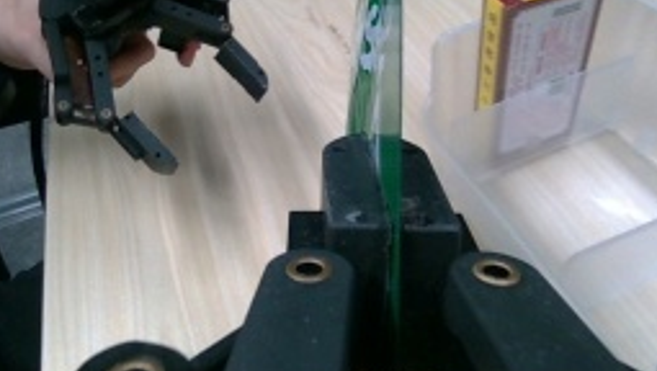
range the spot at pixel (230, 297) to the box wall at (593, 104) = 254 mm.
the box wall at (593, 104) range from camera = 354 mm.
the spot at pixel (153, 181) distance to camera = 404 mm.
measured depth of the spot at pixel (609, 313) = 299 mm.
true distance the spot at pixel (521, 318) to the spot at pixel (642, 264) = 259 mm.
the spot at pixel (521, 318) distance from lens = 63 mm.
depth to the spot at pixel (495, 310) = 64 mm.
